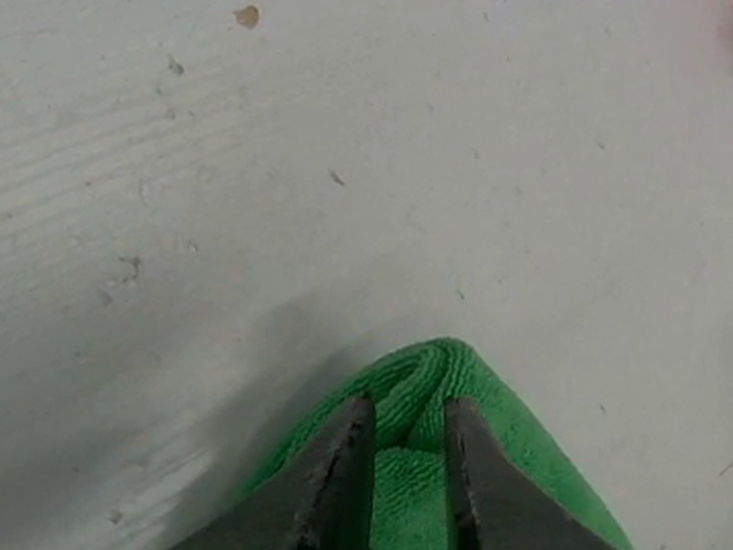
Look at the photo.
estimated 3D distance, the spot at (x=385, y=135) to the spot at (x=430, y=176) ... 2 cm
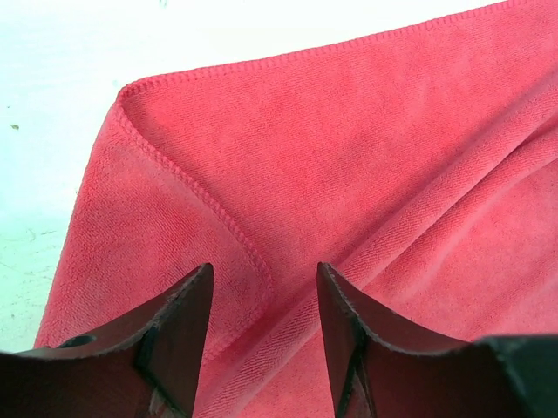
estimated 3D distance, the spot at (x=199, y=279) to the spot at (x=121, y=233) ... 8 cm
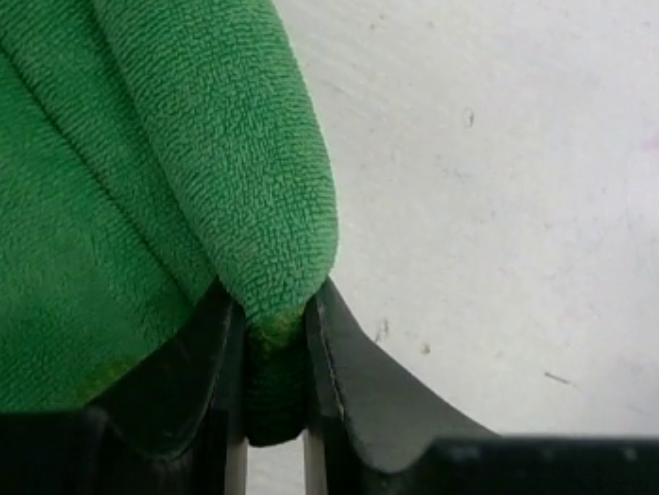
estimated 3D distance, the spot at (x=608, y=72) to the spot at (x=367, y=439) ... 20 cm
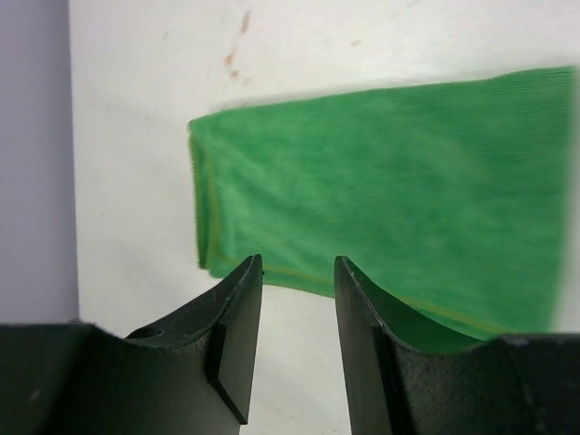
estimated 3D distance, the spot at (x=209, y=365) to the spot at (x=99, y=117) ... 48 cm
